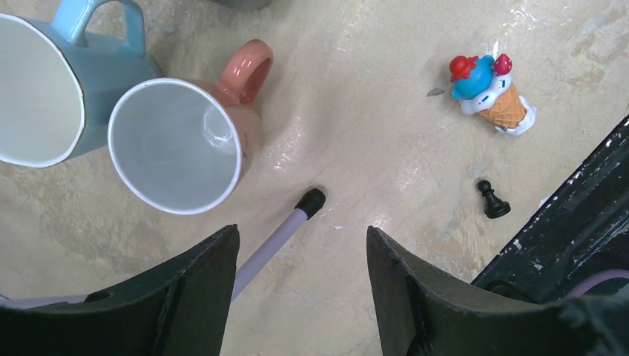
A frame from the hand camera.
the ice-cream toy at 489,89 depth (from camera): 222 millimetres
the black chess pawn at 493,200 depth beyond the light blue mug at 44,89: 81 millimetres
pixel 232,41 z distance from camera: 260 millimetres
direct distance the ice-cream toy at 489,89–the light blue mug at 44,89: 287 millimetres
range to the tripod leg at 278,237: 256 millimetres
